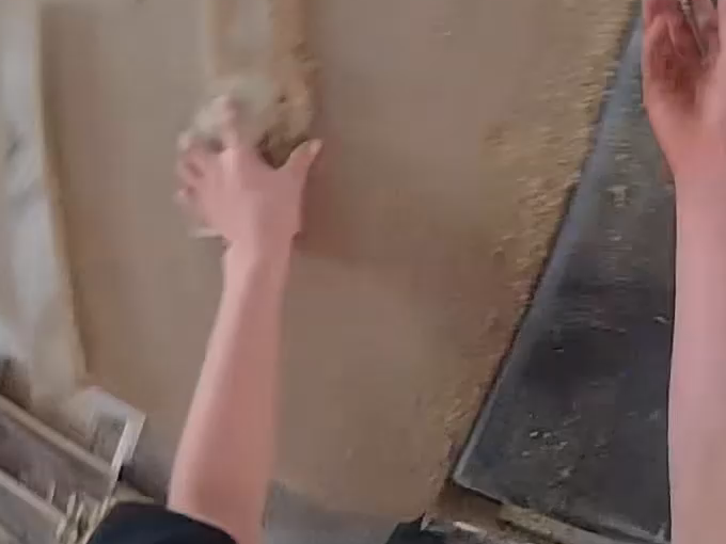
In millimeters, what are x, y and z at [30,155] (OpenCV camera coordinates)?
(-373, -123, 661)

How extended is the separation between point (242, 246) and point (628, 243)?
0.371 metres

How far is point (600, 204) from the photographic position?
627 millimetres

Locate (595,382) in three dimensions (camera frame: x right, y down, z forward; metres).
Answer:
(0.222, 0.110, 0.600)

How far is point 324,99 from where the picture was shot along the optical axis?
26.37 inches

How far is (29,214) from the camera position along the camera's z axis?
2.128 feet

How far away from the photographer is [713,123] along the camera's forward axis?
39.4 centimetres

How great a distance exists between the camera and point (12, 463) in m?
1.057

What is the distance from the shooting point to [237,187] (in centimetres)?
59.5

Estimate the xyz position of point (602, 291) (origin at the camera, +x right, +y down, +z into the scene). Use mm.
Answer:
(232, 22, 611)

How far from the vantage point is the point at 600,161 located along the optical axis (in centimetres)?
63.8

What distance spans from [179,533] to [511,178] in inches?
18.17

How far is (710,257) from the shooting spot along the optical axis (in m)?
0.391

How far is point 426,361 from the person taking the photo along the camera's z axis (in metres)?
0.641
